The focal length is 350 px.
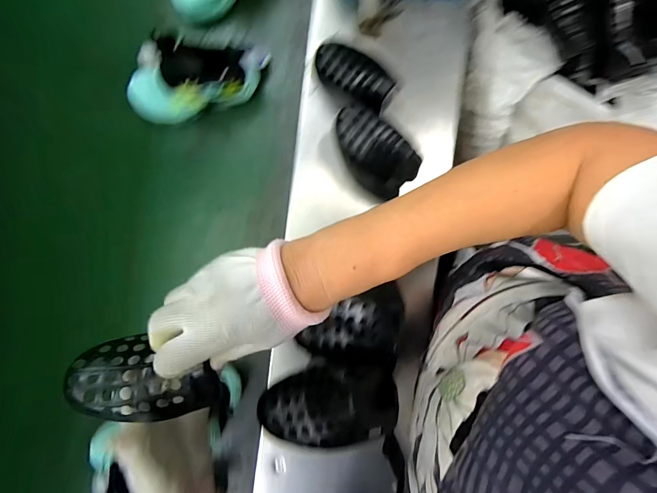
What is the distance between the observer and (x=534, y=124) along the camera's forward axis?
2.196 feet

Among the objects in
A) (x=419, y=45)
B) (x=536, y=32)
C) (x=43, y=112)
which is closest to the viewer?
(x=419, y=45)

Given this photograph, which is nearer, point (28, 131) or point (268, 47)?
point (268, 47)

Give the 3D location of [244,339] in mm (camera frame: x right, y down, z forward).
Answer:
(-55, 60, 232)

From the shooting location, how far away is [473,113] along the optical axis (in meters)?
0.640

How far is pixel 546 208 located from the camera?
22.6cm

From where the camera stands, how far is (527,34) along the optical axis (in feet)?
2.002

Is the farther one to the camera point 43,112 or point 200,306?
point 43,112

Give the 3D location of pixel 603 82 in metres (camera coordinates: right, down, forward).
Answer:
(0.485, -0.291, 0.611)

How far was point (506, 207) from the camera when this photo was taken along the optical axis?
0.226 meters

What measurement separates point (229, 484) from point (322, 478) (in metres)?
0.159

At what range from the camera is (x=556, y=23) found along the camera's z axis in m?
0.552

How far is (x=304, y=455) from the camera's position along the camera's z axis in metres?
0.544

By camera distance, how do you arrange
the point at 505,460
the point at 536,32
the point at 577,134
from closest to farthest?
the point at 505,460
the point at 577,134
the point at 536,32

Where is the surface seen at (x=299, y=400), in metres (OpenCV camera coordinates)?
(-0.028, 0.149, 0.345)

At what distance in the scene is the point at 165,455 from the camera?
28.1cm

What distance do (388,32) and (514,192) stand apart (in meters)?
0.435

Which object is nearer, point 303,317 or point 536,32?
point 303,317

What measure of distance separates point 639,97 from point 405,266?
25.83 inches

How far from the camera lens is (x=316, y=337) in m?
0.399

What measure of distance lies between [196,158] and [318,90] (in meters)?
0.229

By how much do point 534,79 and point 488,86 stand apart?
0.077 meters

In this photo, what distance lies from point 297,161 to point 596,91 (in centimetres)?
54.8
